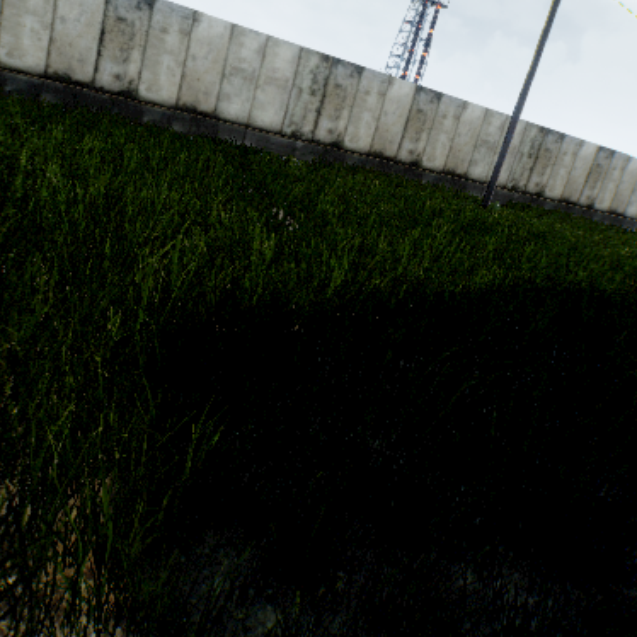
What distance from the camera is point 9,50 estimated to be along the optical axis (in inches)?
517

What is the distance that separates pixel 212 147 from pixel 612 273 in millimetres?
9381

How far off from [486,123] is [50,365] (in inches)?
864

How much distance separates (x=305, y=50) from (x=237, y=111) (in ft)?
10.0

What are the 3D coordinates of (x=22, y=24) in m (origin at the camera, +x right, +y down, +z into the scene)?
(-7.79, -7.73, 12.99)

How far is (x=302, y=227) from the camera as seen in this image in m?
7.68

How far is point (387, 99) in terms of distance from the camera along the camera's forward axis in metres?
18.9

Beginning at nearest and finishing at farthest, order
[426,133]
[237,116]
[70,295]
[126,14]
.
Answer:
[70,295]
[126,14]
[237,116]
[426,133]

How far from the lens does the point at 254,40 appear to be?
52.0 ft

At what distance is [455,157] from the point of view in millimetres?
21488

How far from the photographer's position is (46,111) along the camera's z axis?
37.8 ft

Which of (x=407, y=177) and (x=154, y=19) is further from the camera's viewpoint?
(x=407, y=177)

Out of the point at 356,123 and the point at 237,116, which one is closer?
the point at 237,116

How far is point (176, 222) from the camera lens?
17.0 ft

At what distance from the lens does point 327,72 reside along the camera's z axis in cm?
1742

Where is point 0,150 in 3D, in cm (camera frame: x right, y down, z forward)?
(-374, -198, 600)

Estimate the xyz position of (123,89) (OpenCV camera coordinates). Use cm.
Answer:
(-570, -669, 1482)

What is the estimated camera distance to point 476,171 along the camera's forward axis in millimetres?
22290

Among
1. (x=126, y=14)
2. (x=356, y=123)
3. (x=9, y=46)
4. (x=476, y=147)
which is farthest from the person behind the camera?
(x=476, y=147)

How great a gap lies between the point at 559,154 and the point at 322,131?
1212 centimetres

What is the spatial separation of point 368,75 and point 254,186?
10703 millimetres

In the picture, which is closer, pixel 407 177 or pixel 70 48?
pixel 70 48

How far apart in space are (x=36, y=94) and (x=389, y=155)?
12.1m
